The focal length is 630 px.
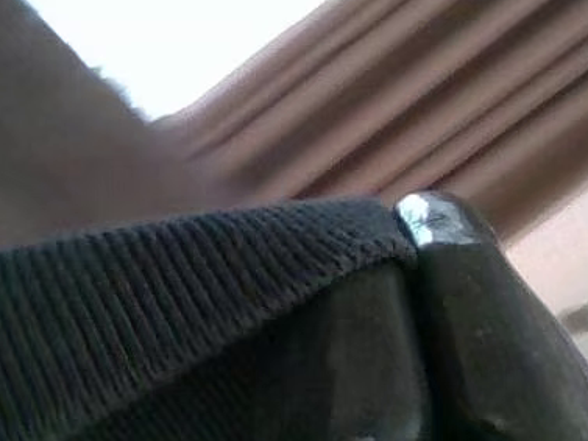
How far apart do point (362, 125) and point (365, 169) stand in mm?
87

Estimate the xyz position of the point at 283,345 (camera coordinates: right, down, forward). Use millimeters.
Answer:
(-1, 14, 69)

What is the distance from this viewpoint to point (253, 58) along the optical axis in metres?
1.100

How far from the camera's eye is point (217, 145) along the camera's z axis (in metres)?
1.150

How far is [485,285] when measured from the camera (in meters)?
0.067

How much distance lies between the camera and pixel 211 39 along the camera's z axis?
3.664 feet

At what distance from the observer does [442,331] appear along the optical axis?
0.211 ft

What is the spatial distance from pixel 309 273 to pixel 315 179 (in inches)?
43.14

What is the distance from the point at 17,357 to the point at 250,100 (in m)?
1.084

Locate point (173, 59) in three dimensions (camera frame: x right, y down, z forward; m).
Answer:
(-0.210, -0.283, 1.122)

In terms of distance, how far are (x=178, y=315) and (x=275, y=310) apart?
10mm

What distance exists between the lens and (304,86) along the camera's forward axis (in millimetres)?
1123

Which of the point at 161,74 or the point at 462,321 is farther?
the point at 161,74

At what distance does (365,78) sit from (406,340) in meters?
1.101

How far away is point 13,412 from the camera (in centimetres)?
6.5

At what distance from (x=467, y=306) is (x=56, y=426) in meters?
0.044

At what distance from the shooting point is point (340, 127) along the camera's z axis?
1138 millimetres

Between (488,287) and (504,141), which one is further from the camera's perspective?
(504,141)

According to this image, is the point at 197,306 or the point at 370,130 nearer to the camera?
the point at 197,306

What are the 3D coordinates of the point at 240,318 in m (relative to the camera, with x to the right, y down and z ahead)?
(-0.006, 0.010, 0.067)

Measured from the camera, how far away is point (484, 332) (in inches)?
2.46
